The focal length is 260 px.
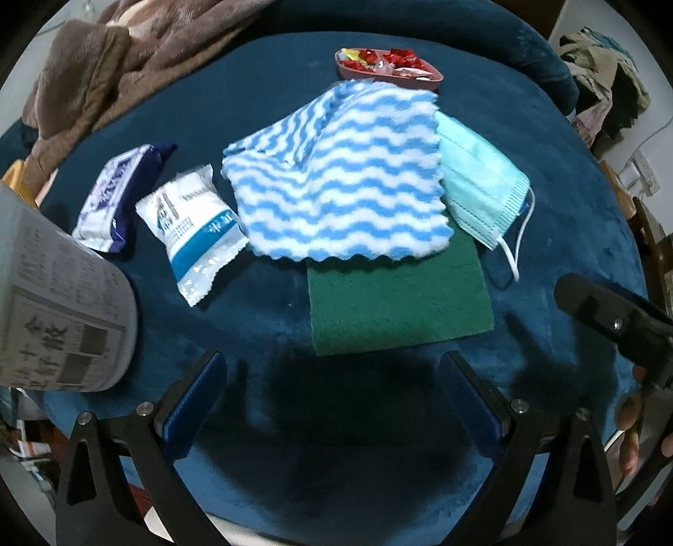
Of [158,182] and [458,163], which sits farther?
[158,182]

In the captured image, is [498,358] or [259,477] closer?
[259,477]

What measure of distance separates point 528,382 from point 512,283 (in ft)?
0.24

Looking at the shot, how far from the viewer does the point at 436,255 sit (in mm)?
137

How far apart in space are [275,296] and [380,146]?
4.20 inches

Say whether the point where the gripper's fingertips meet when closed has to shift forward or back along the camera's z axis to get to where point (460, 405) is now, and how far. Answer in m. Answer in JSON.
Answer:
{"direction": "back", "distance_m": 0.042}

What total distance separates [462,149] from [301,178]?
10.3 centimetres

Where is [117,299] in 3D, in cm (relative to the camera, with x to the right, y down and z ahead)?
(-14.0, 1.3, 12.2)

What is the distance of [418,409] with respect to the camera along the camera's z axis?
0.416 ft

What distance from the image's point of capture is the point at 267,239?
144 millimetres

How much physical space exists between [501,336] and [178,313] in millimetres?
211

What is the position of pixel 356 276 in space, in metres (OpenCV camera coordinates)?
(0.011, -0.001, 0.141)

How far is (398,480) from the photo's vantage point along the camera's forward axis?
111 millimetres

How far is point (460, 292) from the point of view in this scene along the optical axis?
0.426 ft

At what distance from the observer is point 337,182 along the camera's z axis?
0.441 feet

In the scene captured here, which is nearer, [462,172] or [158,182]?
[462,172]

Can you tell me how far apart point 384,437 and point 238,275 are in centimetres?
12.9

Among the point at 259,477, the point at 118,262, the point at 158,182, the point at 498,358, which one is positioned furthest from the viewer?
the point at 158,182

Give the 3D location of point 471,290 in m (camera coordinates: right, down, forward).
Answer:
(0.076, 0.006, 0.129)

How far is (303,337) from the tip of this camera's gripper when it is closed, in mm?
21

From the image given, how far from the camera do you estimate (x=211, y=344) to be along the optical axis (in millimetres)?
139

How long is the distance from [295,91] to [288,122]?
11.7cm

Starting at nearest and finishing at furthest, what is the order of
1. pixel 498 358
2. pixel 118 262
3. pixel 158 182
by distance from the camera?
pixel 498 358
pixel 118 262
pixel 158 182

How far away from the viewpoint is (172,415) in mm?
62

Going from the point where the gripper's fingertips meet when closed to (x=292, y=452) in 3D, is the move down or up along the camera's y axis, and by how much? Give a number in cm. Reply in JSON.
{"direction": "down", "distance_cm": 6.1}

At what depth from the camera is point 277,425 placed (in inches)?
4.85

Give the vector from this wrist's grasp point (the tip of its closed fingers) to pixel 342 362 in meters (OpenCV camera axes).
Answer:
(0.004, 0.011, 0.006)
